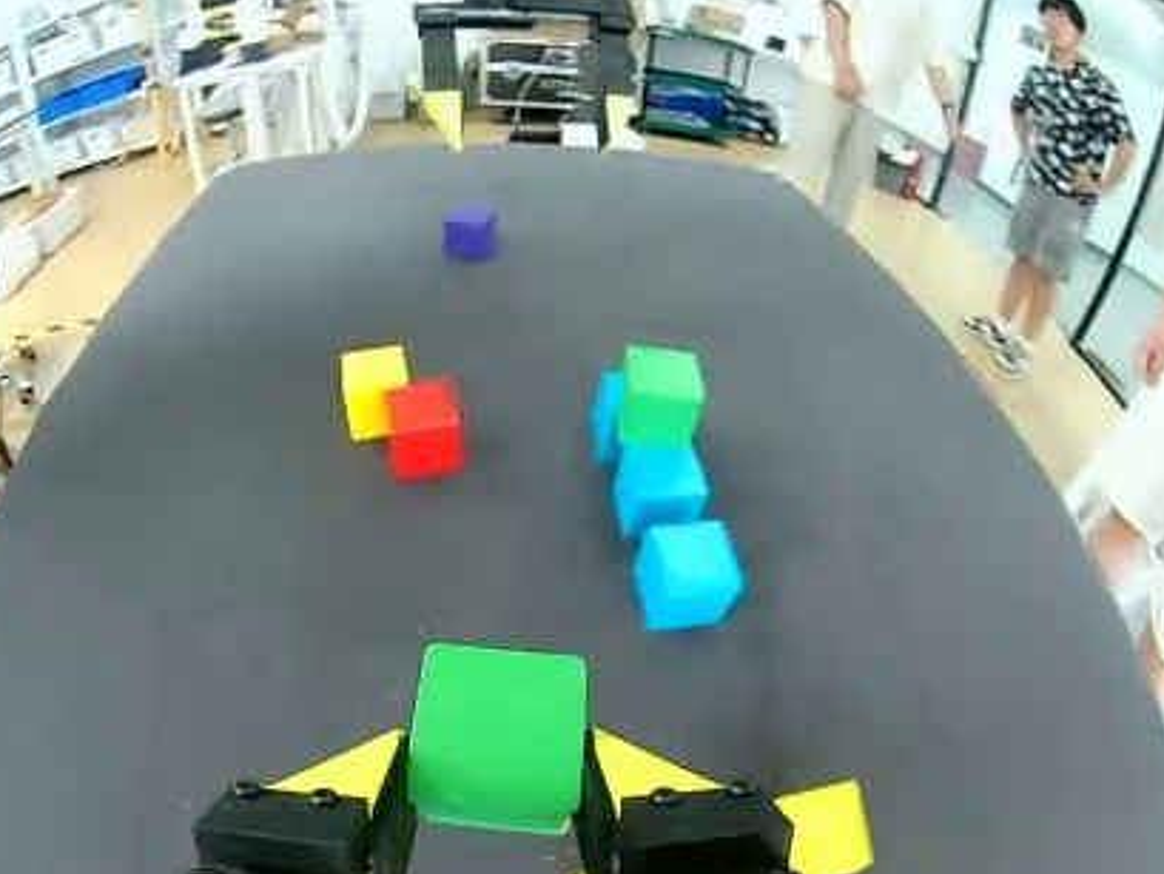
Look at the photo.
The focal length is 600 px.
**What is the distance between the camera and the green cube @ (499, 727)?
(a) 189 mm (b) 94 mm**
(b) 94 mm

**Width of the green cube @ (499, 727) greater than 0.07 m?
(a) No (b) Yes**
(a) No

